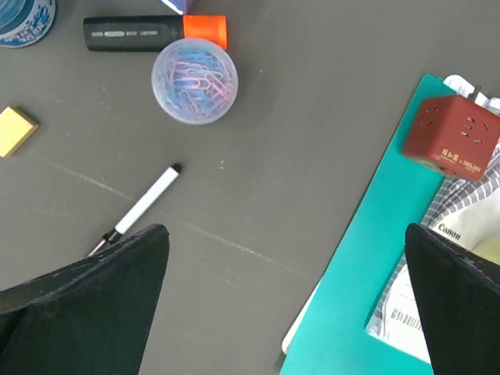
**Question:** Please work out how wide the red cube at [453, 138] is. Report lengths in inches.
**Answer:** 2.8 in

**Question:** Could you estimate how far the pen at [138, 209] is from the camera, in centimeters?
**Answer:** 32.0 cm

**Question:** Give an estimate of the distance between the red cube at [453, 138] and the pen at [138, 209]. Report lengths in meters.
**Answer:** 0.260 m

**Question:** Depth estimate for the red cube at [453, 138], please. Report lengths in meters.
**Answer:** 0.319 m

